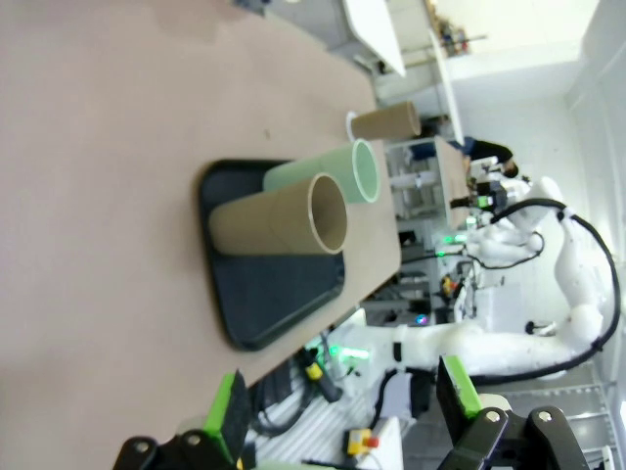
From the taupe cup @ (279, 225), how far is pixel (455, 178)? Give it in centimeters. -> 230.0
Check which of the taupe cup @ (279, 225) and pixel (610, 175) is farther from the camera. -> pixel (610, 175)
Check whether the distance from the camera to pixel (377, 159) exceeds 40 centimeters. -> yep
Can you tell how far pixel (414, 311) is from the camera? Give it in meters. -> 2.498
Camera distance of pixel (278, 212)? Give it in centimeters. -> 36.5
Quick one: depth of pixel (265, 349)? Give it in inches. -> 19.8
